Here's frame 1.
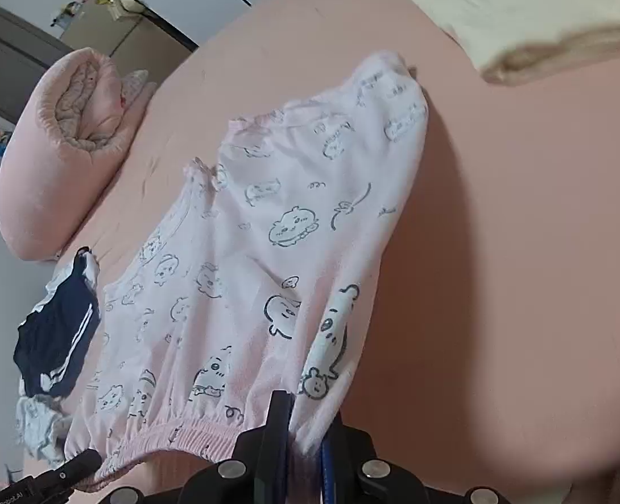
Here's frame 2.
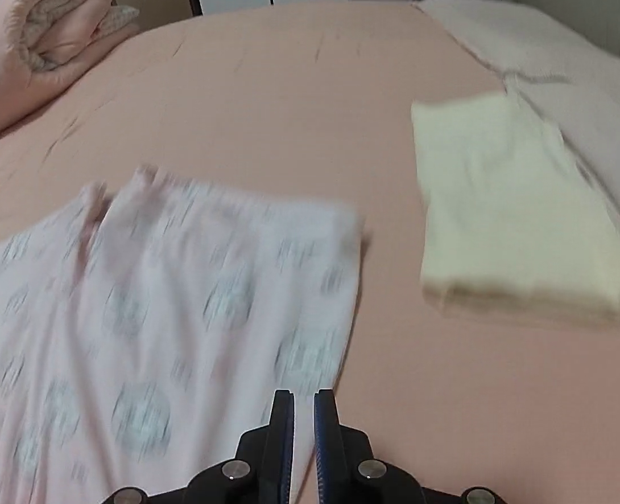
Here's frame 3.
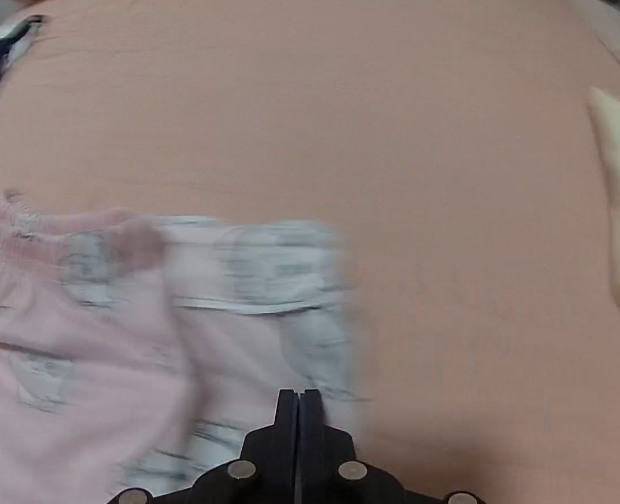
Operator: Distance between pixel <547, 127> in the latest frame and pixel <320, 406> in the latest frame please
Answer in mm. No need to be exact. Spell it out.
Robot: two hundred fifteen millimetres
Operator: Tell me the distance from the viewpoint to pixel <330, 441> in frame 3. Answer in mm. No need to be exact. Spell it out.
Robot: eighty-two millimetres
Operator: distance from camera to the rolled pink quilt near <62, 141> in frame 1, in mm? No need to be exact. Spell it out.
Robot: six hundred ninety-nine millimetres
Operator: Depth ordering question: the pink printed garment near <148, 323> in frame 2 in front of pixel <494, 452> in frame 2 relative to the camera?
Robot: no
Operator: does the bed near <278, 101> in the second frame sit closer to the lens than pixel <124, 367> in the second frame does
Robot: no
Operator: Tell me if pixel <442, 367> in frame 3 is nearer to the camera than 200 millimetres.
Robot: yes
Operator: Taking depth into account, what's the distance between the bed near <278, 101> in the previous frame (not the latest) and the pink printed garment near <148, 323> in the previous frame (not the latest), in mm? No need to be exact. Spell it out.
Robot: three hundred seven millimetres
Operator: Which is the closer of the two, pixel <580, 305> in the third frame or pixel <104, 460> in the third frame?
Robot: pixel <104, 460> in the third frame
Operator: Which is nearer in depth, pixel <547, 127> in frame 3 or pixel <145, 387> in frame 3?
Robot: pixel <145, 387> in frame 3
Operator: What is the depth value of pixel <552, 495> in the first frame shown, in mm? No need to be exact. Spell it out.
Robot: eighty-four millimetres
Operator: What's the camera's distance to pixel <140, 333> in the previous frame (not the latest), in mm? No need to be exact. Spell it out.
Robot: two hundred twenty-six millimetres
